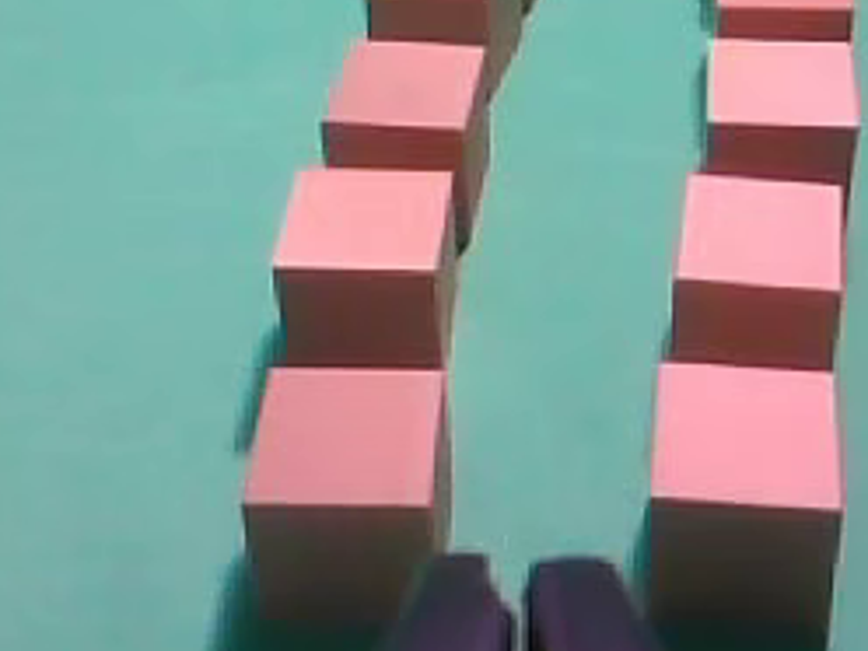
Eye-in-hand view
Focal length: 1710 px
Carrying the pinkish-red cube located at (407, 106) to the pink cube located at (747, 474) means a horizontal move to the right in the frame.
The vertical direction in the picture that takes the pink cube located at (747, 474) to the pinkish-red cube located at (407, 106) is up.
